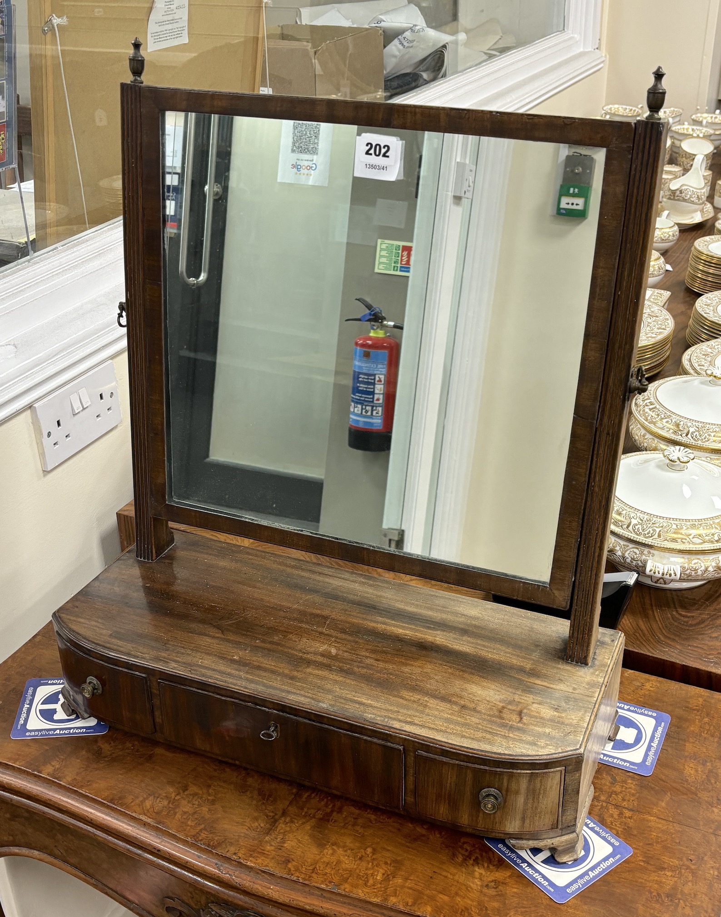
what depth is pixel (158, 531) at
Answer in cm. Leave out the unit.
147
what depth is the reeded upright post near (626, 356) at
Answer in cm. Leave out the unit.
121
what depth is pixel (583, 657) at
Answer in cm. Leave out the unit.
131
what depth is pixel (284, 441) at
Answer in cm. Leave out the unit.
137
what depth is pixel (39, 594) at
Answer in cm. Leave out the unit.
163
In the actual world, the reeded upright post near (626, 356) is how far from pixel (39, 594) (cm)? Leave out the unit.
80
